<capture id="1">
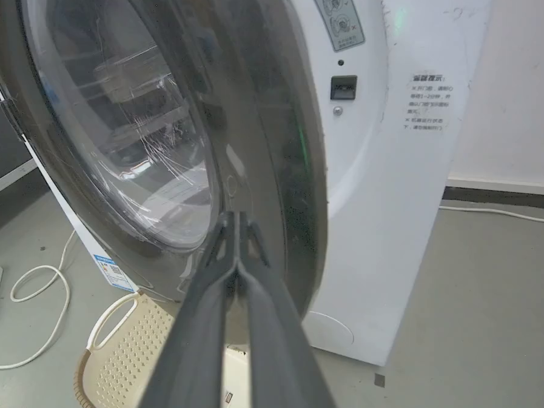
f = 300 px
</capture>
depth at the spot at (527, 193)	81 cm.
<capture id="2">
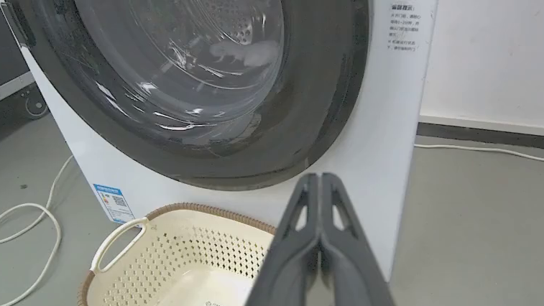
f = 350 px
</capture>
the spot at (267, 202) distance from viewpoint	58 cm.
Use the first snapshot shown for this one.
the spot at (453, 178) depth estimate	85 cm.
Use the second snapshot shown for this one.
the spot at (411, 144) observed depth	42 cm.
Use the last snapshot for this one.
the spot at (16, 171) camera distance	108 cm.
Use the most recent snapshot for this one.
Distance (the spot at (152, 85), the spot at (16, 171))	77 cm.
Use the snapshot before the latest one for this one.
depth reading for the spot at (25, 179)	116 cm.
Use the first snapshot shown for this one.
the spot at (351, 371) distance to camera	54 cm.
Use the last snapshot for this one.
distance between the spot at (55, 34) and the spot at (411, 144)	50 cm.
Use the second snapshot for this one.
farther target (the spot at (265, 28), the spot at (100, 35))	The spot at (100, 35).
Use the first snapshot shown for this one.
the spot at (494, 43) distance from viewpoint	66 cm.
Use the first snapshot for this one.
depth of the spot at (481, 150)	79 cm.
